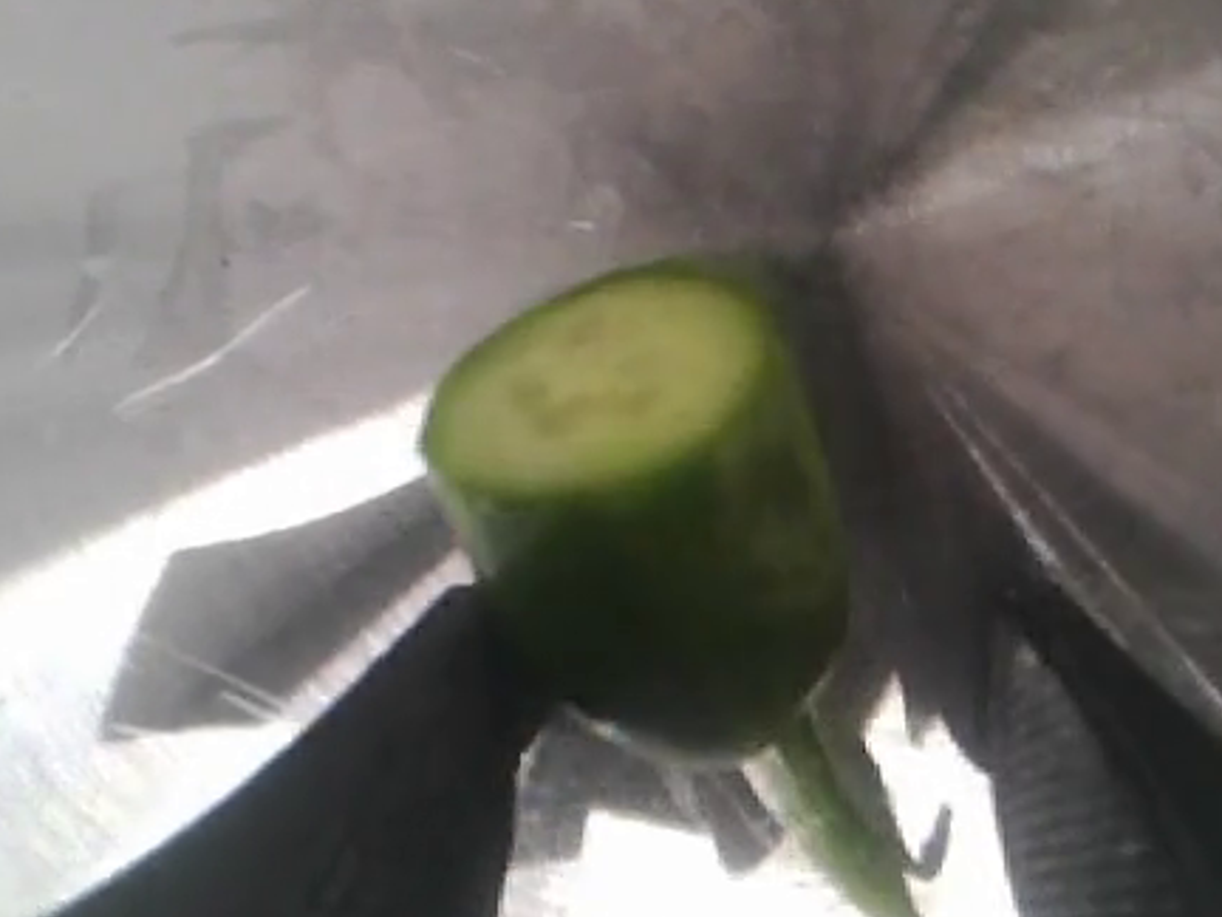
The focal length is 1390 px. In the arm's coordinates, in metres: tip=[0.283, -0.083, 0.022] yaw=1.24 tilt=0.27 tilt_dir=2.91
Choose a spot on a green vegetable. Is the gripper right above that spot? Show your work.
Green vegetable: pixel (646, 519)
Going straight down, the gripper lands at: (758, 687)
Offset right in the image ≈ -0.007 m
Offset up in the image ≈ 0.020 m
Image right, in the arm's axes = (cos(yaw), sin(yaw)) = (cos(1.24), sin(1.24)) = (0.325, 0.946)
Image up, in the arm's axes = (-sin(yaw), cos(yaw)) = (-0.946, 0.325)
Move = offset right × image right + offset up × image up = -0.007 × (0.325, 0.946) + 0.020 × (-0.946, 0.325) = (-0.021, 0.000) m
Goal = tip + move = (0.283, -0.083) + (-0.021, 0.000) = (0.262, -0.083) m
Distance to move = √((-0.021)² + 0.000²) = 0.021 m
Lined up (within 0.02 m)? 0.021 ≥ 0.02, so no
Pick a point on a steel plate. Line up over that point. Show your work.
Steel plate: pixel (261, 41)
Going straight down, the gripper lands at: (758, 687)
Offset right in the image ≈ -0.042 m
Offset up in the image ≈ 0.055 m
Image right, in the arm's axes = (cos(yaw), sin(yaw)) = (cos(1.24), sin(1.24)) = (0.325, 0.946)
Image up, in the arm's axes = (-sin(yaw), cos(yaw)) = (-0.946, 0.325)
Move = offset right × image right + offset up × image up = -0.042 × (0.325, 0.946) + 0.055 × (-0.946, 0.325) = (-0.066, -0.022) m
Goal = tip + move = (0.283, -0.083) + (-0.066, -0.022) = (0.217, -0.105) m
Distance to move = √((-0.066)² + (-0.022)²) = 0.070 m
Lined up before moving (within 0.02 m)? 0.070 ≥ 0.02, so no
